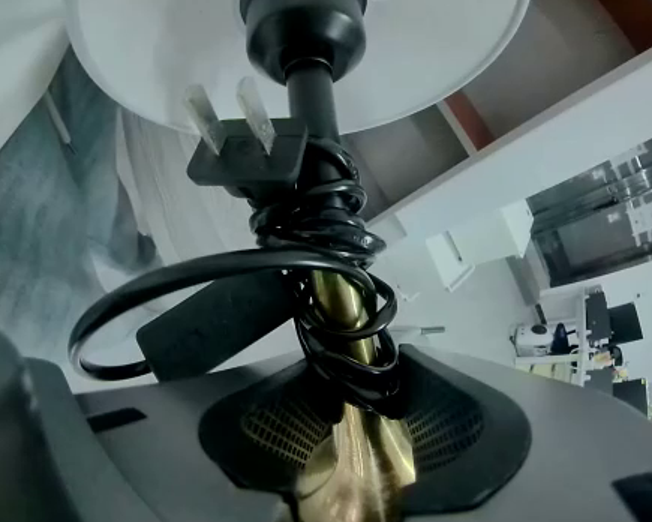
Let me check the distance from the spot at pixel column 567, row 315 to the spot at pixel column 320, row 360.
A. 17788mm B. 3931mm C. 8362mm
B.
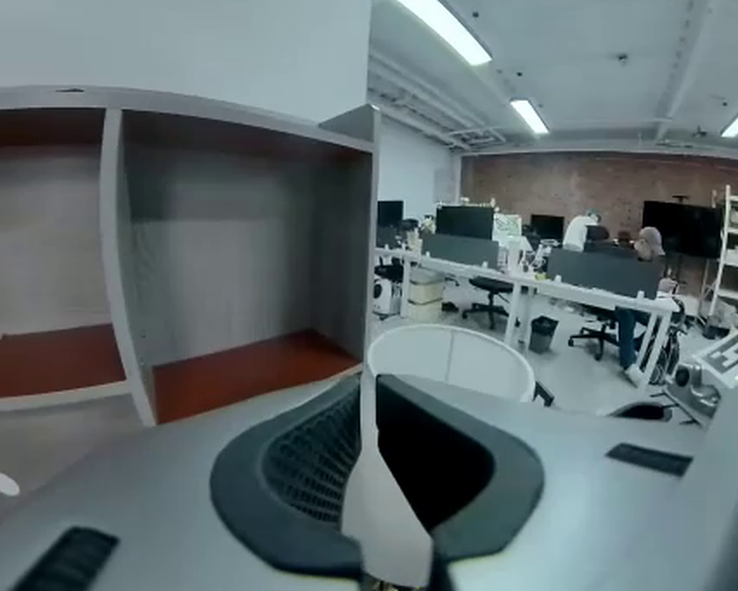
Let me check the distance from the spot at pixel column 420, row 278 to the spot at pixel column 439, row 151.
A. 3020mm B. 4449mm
A.
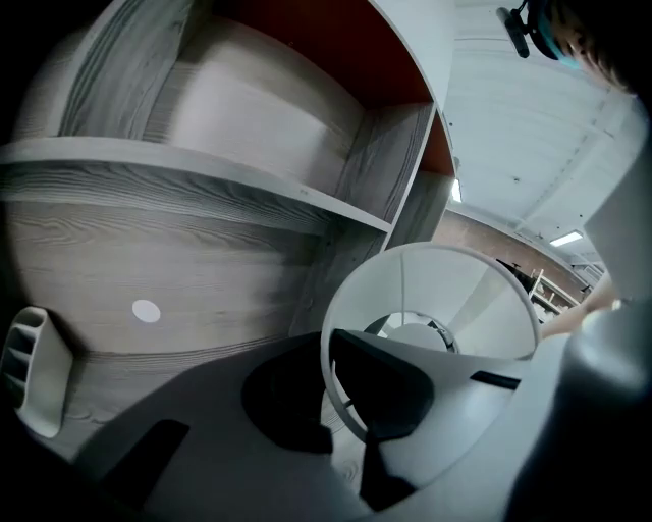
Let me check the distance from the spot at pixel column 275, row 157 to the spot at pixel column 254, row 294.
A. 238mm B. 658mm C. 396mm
A.
